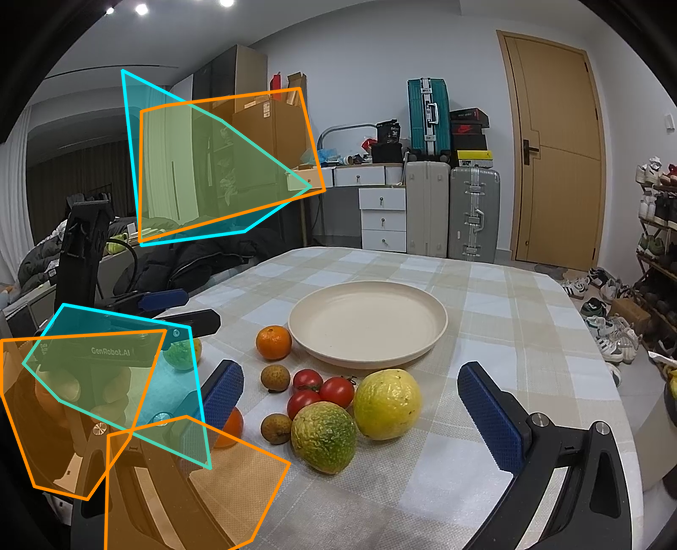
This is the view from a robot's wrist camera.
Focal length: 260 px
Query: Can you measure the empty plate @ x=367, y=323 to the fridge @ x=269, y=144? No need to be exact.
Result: 209cm
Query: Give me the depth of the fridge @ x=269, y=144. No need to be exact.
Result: 183cm
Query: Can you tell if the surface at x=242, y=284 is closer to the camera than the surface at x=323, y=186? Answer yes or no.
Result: yes
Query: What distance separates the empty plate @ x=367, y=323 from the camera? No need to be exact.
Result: 34cm
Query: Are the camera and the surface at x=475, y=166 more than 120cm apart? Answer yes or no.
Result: yes
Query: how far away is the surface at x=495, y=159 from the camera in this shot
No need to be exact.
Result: 165cm
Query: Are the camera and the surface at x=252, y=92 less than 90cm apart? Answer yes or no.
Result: no
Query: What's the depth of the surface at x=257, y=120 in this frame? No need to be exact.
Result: 177cm
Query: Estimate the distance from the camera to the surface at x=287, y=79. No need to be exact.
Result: 194cm
